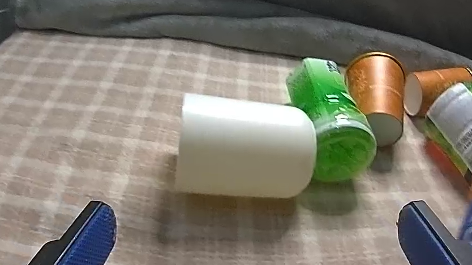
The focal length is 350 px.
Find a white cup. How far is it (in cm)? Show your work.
Position in the image: (237, 148)
Edges: (179, 142), (315, 157)
Size in the image = √((315 - 179)² + (157 - 142)²) = 137 px
Real size ≈ 9.5 cm
Distance = focal length × real size / size in the image = 350 × 9.5 / 137 = 24.3 cm
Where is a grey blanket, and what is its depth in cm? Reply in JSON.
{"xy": [83, 10], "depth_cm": 38.9}
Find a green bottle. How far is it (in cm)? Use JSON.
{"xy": [316, 87], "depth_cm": 31.3}
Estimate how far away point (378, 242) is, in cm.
25.3
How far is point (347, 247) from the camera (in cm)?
24.6
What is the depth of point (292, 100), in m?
0.336
